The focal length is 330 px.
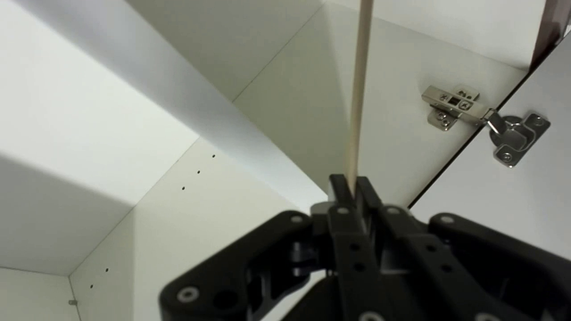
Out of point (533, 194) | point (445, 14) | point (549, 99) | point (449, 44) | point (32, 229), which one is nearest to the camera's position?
point (533, 194)

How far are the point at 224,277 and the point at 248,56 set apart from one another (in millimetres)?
431

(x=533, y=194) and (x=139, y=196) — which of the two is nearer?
(x=533, y=194)

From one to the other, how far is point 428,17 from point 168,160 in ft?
1.298

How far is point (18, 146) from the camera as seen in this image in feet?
1.185

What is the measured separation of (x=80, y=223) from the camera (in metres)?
0.459

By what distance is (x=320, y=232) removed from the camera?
122 mm

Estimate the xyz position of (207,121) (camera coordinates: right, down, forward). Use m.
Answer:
(-0.032, -0.016, 0.130)

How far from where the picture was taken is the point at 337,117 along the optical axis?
409 mm

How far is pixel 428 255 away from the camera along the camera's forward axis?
0.093m

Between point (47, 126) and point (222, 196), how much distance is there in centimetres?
21.4

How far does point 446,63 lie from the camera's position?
0.373m

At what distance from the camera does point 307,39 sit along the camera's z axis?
49.1 centimetres

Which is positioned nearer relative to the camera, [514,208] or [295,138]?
[514,208]

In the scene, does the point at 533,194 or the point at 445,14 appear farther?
the point at 445,14

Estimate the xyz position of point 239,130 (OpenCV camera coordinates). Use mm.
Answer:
(-21, -14, 144)

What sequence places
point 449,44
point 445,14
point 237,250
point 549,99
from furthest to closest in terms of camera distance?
1. point 449,44
2. point 445,14
3. point 549,99
4. point 237,250

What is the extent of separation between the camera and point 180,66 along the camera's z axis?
109 millimetres

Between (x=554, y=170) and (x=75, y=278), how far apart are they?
2.001 feet

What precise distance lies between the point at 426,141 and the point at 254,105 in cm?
24.6

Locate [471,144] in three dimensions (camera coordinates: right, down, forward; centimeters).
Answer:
(17.8, -1.7, 31.7)

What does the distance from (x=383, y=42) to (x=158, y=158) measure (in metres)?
0.352

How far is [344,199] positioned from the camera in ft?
0.456
